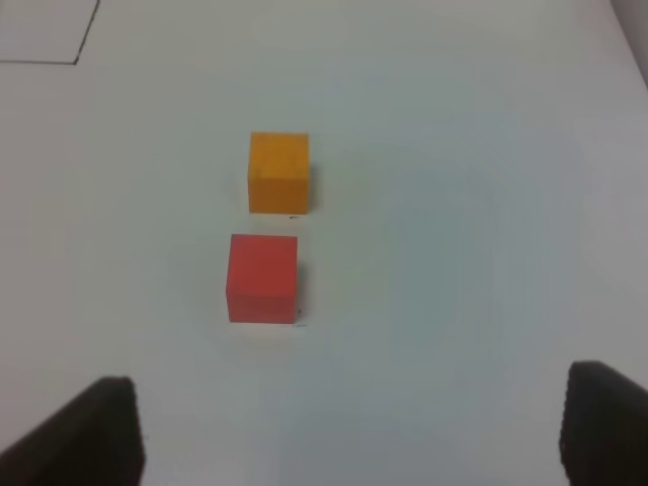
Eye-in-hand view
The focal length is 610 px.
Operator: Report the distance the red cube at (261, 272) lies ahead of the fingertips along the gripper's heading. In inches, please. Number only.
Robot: 9.1
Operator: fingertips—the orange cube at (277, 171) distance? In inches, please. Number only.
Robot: 11.9
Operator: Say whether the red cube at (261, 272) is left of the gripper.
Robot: yep
